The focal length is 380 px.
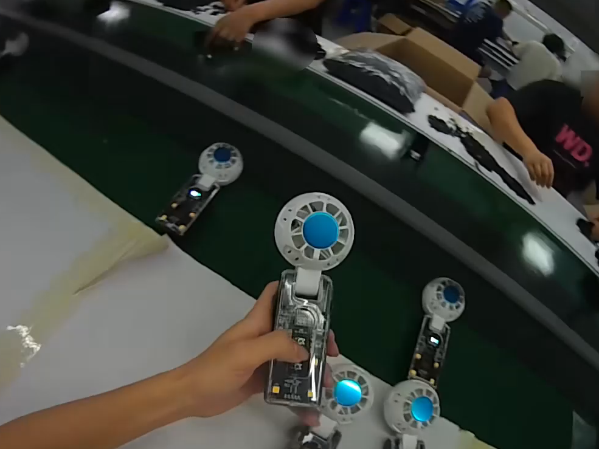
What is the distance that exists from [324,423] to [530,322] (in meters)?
0.464

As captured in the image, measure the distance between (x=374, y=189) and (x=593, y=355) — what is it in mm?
575

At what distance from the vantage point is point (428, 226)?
65.3 cm

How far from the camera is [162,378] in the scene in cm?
25.2

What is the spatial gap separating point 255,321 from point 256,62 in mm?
889

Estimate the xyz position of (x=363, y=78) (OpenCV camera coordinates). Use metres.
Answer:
(0.164, -0.391, 0.932)

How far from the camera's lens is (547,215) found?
90.7 centimetres

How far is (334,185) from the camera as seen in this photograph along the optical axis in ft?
2.122

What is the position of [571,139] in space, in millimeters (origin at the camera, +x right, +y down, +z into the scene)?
(956, -346, 1057)

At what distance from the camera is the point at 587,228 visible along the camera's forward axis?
0.981 metres

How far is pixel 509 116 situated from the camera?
1052 mm

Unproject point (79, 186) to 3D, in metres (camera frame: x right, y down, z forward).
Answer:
(-0.300, -0.062, 0.449)

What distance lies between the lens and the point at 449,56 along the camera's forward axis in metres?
1.596

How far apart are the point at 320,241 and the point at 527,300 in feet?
1.800

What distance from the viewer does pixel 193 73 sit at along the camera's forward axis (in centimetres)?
91.7

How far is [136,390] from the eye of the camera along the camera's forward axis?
247 mm
